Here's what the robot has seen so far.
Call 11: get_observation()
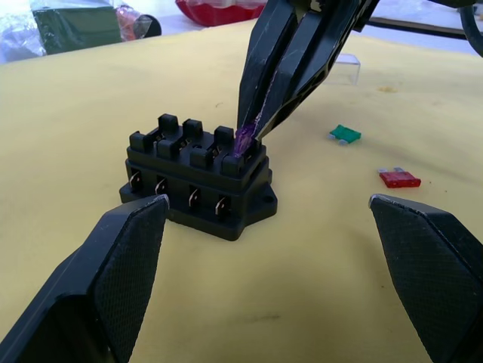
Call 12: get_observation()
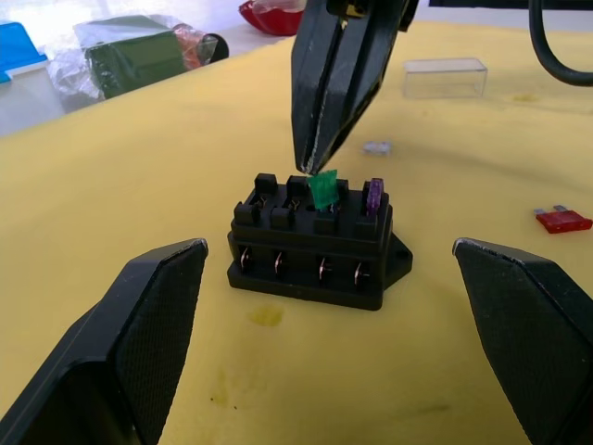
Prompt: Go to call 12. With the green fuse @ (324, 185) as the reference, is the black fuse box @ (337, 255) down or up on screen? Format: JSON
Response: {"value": "down"}

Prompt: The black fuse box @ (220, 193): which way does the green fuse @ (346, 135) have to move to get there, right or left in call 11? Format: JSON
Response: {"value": "left"}

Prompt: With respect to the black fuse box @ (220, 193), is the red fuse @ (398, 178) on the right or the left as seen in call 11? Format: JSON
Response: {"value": "right"}

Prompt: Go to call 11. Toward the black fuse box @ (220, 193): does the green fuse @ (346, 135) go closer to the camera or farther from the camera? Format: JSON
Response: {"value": "closer"}

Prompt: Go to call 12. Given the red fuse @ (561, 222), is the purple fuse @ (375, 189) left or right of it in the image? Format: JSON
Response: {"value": "left"}

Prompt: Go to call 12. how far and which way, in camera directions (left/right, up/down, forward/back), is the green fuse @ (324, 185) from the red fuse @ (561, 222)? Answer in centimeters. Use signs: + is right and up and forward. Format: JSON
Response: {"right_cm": -10.7, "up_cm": 1.4, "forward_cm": -2.0}

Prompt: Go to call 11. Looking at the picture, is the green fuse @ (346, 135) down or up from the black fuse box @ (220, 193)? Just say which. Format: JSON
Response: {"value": "up"}

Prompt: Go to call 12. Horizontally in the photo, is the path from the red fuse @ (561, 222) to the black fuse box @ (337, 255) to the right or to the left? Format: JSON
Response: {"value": "left"}

